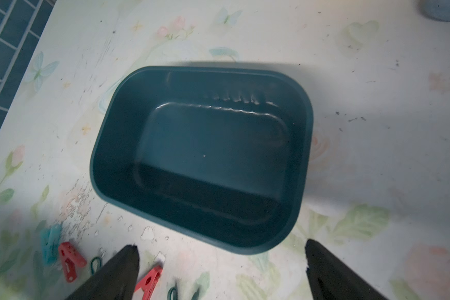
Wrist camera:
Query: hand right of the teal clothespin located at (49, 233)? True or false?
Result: True.
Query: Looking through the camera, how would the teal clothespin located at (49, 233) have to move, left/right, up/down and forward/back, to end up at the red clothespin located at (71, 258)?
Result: Right by 2.6 inches, down by 0.8 inches and back by 1.3 inches.
